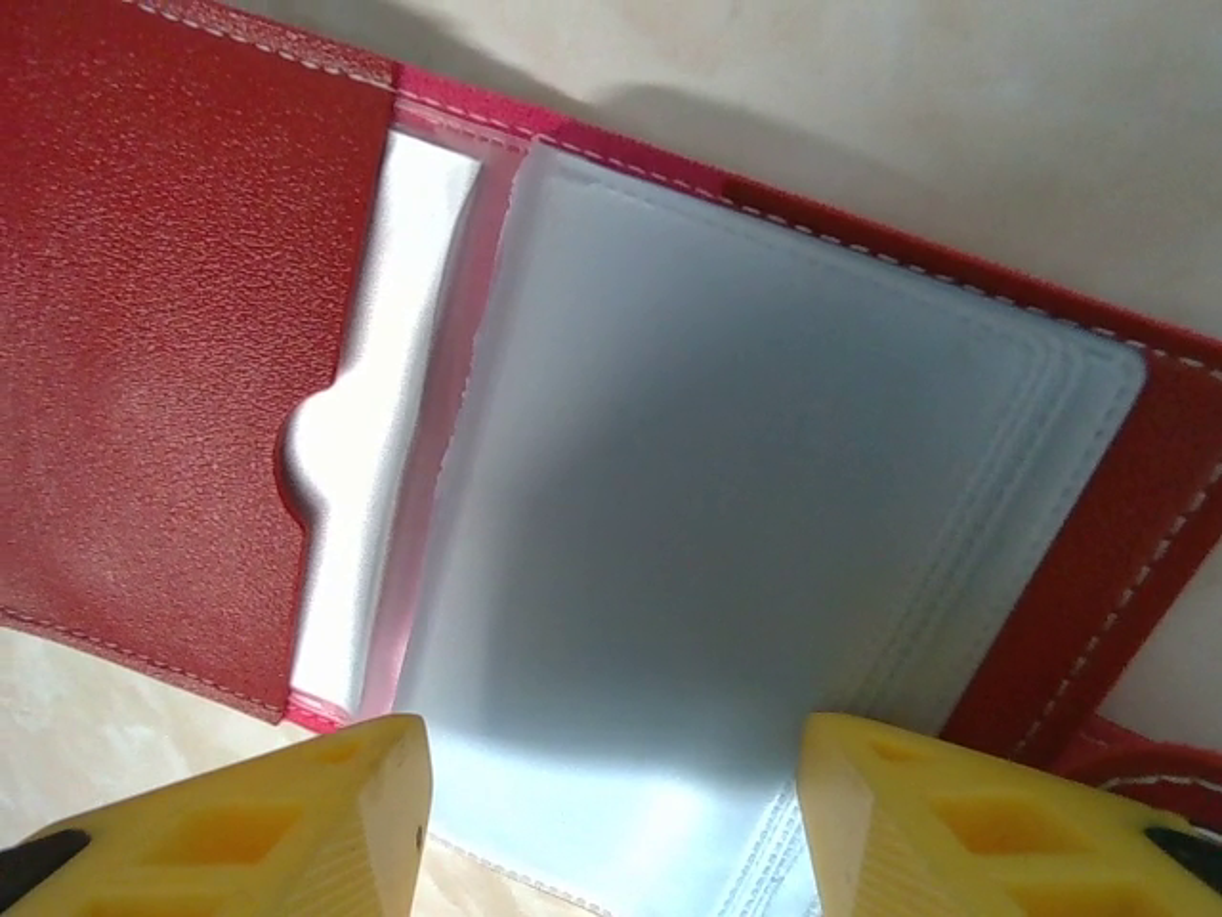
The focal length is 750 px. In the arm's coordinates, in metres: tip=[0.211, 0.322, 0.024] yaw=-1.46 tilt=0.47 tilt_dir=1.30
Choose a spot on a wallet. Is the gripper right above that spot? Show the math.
Wallet: at (461, 405)
Going straight down, the gripper lands at: (641, 714)
Offset right in the picture ≈ -0.026 m
Offset up in the picture ≈ 0.040 m
Picture right, in the arm's axes = (cos(yaw), sin(yaw)) = (cos(-1.46), sin(-1.46)) = (0.111, -0.994)
Picture up, in the arm's axes = (-sin(yaw), cos(yaw)) = (0.994, 0.111)
Move = offset right · picture right + offset up · picture up = -0.026 · (0.111, -0.994) + 0.040 · (0.994, 0.111) = (0.037, 0.030) m
New position = tip + move = (0.211, 0.322) + (0.037, 0.030) = (0.248, 0.352) m
Length of the move = √(0.037² + 0.030²) = 0.048 m
Lined up (within 0.02 m)? 0.048 ≥ 0.02, so no
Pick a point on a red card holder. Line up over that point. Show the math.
Red card holder: at (188, 209)
Going straight down, the gripper lands at: (641, 714)
Offset right in the picture ≈ -0.067 m
Offset up in the picture ≈ 0.066 m
Picture right, in the arm's axes = (cos(yaw), sin(yaw)) = (cos(-1.46), sin(-1.46)) = (0.111, -0.994)
Picture up, in the arm's axes = (-sin(yaw), cos(yaw)) = (0.994, 0.111)
Move = offset right · picture right + offset up · picture up = -0.067 · (0.111, -0.994) + 0.066 · (0.994, 0.111) = (0.058, 0.074) m
New position = tip + move = (0.211, 0.322) + (0.058, 0.074) = (0.269, 0.396) m
Length of the move = √(0.058² + 0.074²) = 0.094 m
Lined up before the move (within 0.02 m)? 0.094 ≥ 0.02, so no
